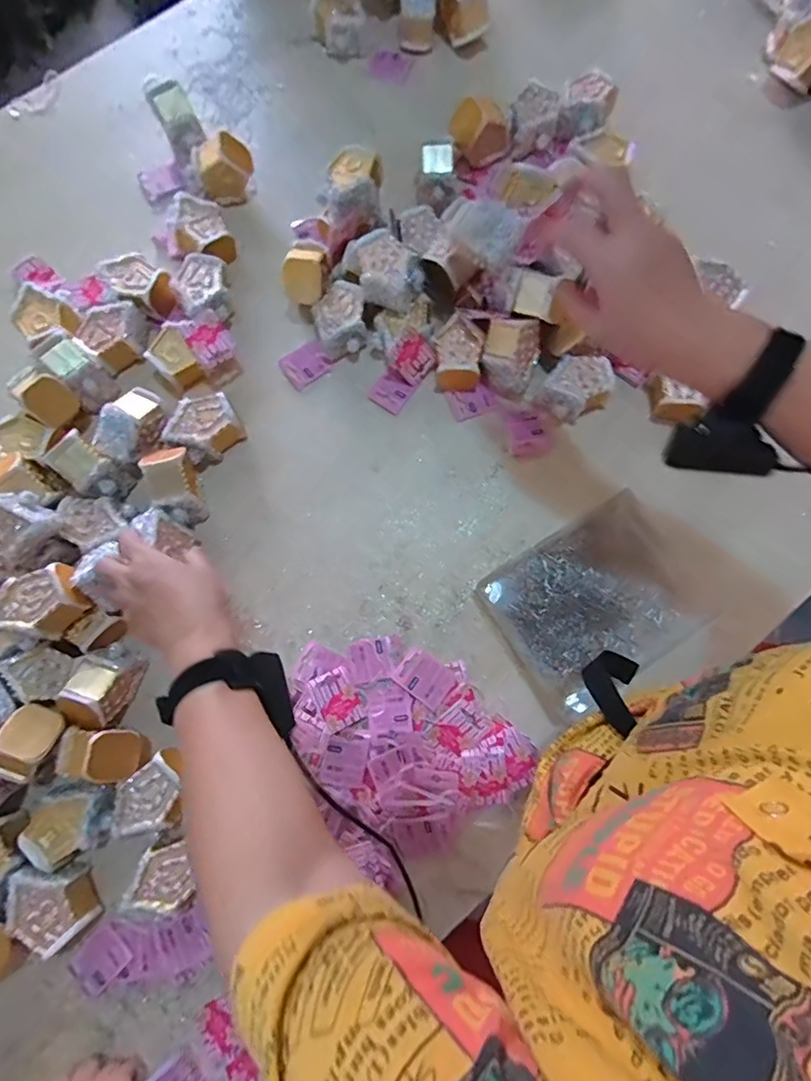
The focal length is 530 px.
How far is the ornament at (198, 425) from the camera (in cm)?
62.2
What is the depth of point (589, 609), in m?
0.585
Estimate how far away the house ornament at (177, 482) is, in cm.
59.3
